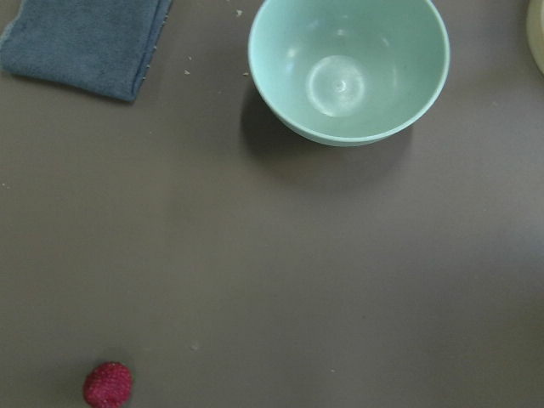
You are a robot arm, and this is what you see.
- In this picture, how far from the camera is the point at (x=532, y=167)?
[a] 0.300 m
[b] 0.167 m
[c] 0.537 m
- a
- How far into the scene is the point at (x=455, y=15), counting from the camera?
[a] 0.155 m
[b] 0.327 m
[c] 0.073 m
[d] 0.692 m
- b
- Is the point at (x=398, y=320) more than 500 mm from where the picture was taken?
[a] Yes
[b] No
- b
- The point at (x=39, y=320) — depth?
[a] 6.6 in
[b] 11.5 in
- b
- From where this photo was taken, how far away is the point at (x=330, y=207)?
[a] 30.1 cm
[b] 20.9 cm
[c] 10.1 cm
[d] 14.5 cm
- a
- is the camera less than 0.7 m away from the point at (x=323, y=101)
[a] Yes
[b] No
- a
